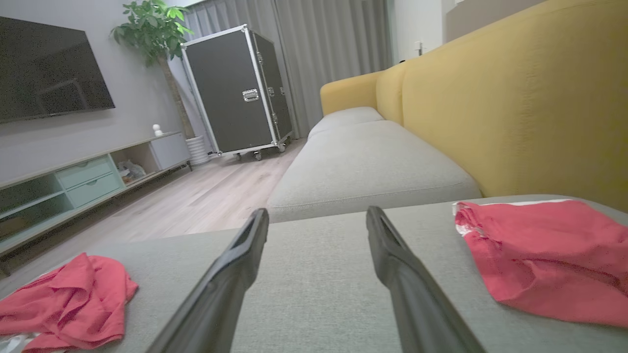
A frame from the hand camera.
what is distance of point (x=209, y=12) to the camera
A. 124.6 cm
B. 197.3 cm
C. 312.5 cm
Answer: C. 312.5 cm
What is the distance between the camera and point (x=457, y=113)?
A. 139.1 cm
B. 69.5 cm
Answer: B. 69.5 cm
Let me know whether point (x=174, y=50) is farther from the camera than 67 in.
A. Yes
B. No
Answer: A. Yes
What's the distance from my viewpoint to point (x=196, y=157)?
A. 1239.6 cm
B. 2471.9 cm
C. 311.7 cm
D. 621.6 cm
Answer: C. 311.7 cm
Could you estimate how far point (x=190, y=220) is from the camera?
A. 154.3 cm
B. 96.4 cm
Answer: A. 154.3 cm
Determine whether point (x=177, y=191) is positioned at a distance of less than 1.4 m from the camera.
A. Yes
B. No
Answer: B. No
